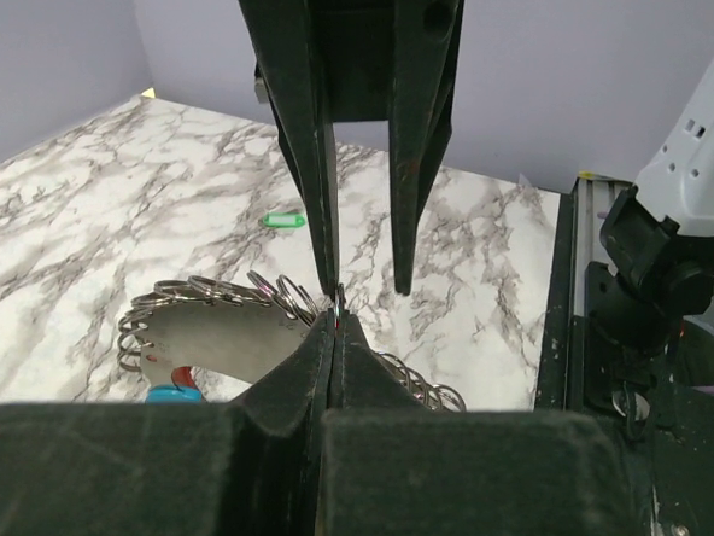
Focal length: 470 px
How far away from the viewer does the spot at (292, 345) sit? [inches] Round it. 6
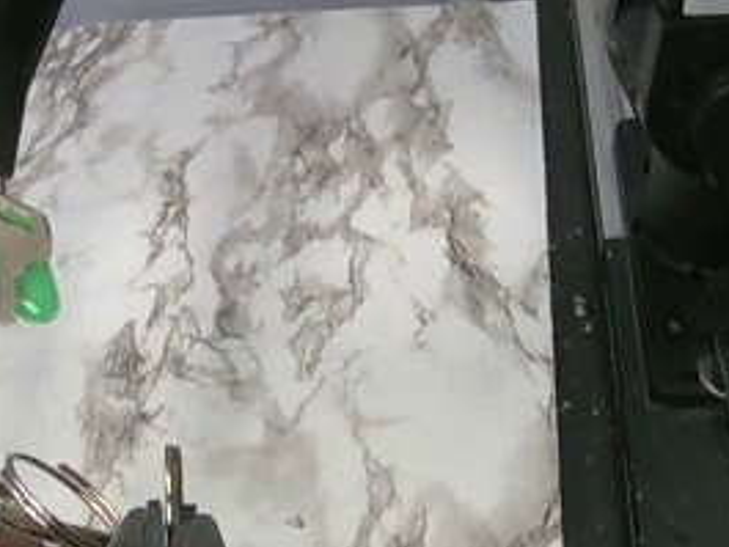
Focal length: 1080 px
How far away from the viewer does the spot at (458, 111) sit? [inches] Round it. 26
